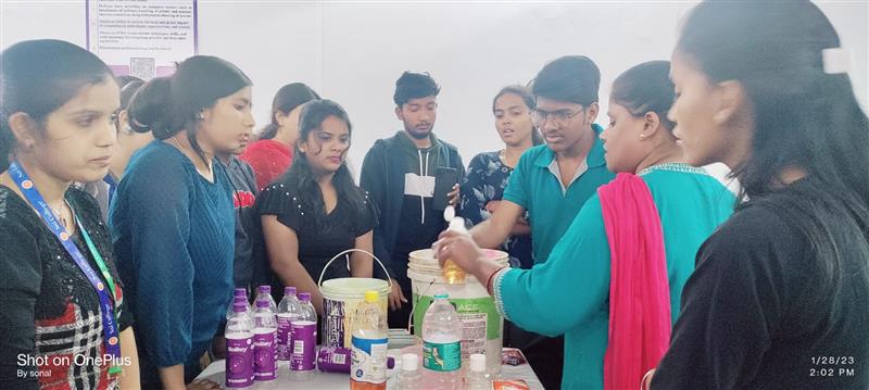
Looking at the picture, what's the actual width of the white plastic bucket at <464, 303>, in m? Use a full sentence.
For the white plastic bucket at <464, 303>, the width is 0.31 m.

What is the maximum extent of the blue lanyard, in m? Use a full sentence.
Based on the photo, the length of the blue lanyard is estimated at 0.47 m.

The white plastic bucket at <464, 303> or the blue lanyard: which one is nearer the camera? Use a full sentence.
Of the white plastic bucket at <464, 303> and the blue lanyard, nearest the camera position is the blue lanyard.

